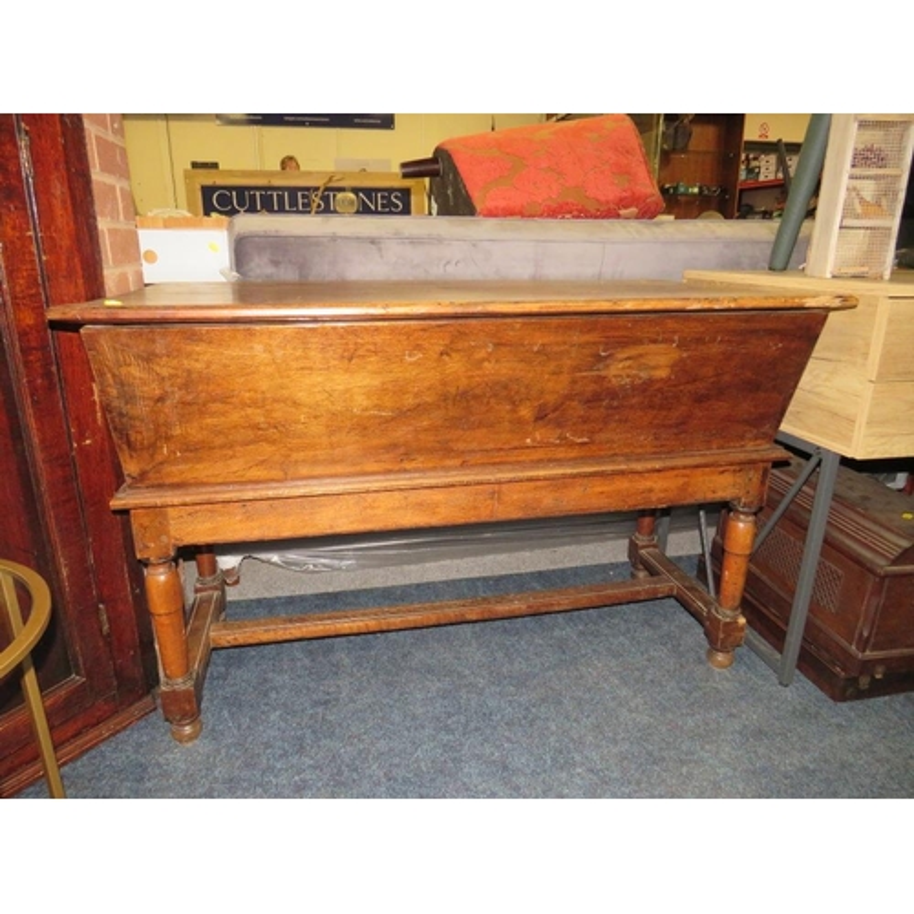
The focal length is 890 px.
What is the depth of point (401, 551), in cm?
251.1
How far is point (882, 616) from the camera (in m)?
1.902
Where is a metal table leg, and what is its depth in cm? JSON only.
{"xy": [807, 563], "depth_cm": 192.0}
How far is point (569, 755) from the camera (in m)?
1.793
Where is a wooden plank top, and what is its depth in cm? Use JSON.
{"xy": [426, 302], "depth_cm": 150.4}
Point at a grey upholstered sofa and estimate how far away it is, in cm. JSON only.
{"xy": [498, 247], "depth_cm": 198.9}
